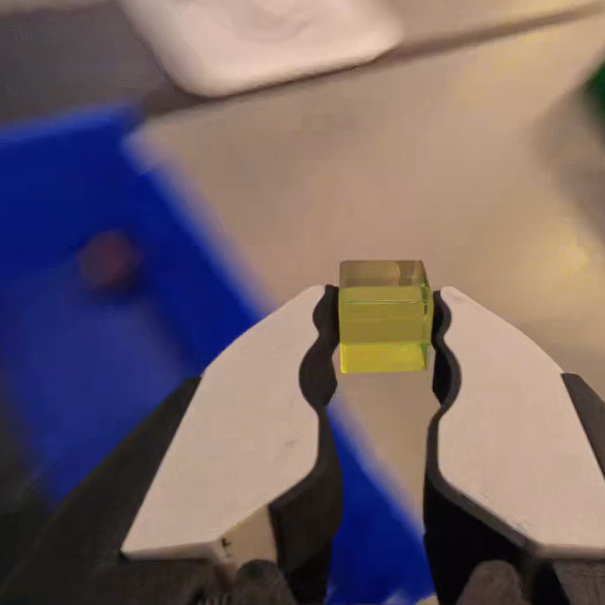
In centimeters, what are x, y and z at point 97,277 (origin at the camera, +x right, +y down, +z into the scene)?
(-11.6, -1.3, 30.6)

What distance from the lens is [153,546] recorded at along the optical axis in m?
0.066

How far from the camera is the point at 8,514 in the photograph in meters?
0.258

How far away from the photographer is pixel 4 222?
264mm

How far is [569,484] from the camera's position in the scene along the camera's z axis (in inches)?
2.49

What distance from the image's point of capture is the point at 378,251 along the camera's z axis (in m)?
0.384

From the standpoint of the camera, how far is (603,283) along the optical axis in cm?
44.4

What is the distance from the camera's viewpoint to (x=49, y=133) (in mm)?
238

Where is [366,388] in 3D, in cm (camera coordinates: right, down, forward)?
(5.1, 6.5, 33.2)

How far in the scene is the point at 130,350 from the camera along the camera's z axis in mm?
306

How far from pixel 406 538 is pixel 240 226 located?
0.246 meters

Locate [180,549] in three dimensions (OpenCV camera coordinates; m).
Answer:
(-0.015, 0.034, 0.065)

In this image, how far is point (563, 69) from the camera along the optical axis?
0.581 metres
